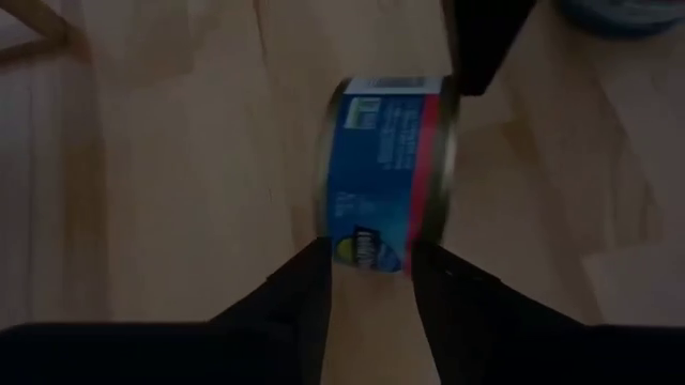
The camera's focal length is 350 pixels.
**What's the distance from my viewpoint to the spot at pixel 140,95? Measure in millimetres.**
approximately 219 millimetres

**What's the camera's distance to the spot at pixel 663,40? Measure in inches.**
approximately 7.5 inches

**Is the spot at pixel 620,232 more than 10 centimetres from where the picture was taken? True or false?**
true

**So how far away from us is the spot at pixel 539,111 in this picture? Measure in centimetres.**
approximately 18.9 centimetres

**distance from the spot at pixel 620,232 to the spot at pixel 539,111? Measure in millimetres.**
approximately 73 millimetres

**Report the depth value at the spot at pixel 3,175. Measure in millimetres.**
approximately 216 millimetres

